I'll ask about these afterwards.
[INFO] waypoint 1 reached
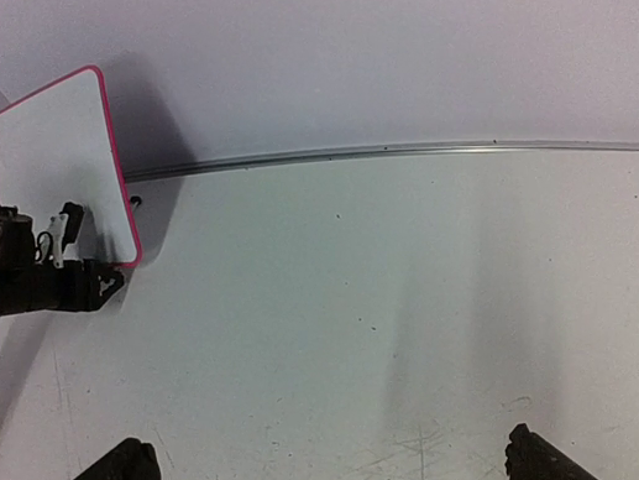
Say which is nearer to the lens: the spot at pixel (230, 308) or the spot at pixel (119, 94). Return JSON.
{"estimate": "spot at pixel (230, 308)"}
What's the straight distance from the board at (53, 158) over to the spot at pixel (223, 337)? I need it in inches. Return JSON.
{"estimate_in": 14.4}
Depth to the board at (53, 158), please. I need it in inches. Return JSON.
{"estimate_in": 20.9}
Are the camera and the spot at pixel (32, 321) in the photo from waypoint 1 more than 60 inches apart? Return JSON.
{"estimate": false}
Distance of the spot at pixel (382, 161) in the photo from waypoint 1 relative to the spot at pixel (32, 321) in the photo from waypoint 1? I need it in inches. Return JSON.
{"estimate_in": 24.5}
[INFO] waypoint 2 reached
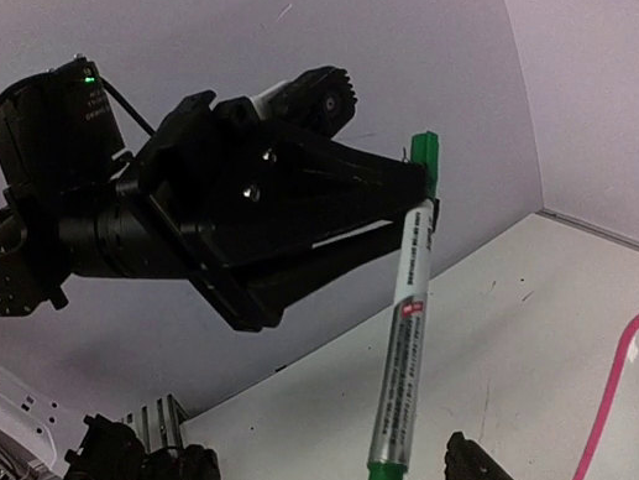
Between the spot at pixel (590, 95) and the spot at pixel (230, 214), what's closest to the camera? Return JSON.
{"estimate": "spot at pixel (230, 214)"}
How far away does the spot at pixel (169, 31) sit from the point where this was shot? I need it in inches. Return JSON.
{"estimate_in": 17.6}
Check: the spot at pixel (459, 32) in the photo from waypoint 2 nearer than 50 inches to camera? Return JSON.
{"estimate": true}
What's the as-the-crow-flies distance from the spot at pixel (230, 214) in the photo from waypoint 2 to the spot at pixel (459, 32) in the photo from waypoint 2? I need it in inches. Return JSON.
{"estimate_in": 23.0}
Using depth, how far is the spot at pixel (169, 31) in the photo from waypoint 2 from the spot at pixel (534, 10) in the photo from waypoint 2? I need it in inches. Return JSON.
{"estimate_in": 21.1}
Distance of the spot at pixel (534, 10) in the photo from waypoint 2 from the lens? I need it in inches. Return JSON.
{"estimate_in": 21.5}
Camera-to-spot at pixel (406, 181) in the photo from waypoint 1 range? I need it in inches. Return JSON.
{"estimate_in": 20.6}
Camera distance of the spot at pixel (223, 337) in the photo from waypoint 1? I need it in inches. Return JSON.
{"estimate_in": 18.5}
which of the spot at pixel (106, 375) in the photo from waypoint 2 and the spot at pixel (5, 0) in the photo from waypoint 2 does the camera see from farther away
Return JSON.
{"estimate": "spot at pixel (106, 375) in the photo from waypoint 2"}
